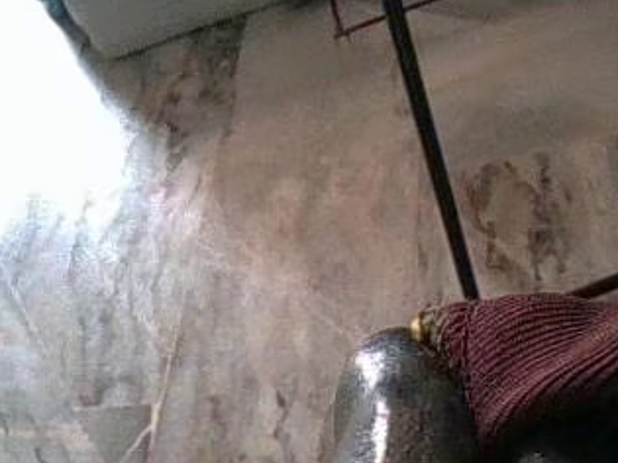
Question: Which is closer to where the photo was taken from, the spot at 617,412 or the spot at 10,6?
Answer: spot at 617,412

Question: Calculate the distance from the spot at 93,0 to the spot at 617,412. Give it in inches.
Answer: 49.7

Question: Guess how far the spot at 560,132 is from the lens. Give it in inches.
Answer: 40.0

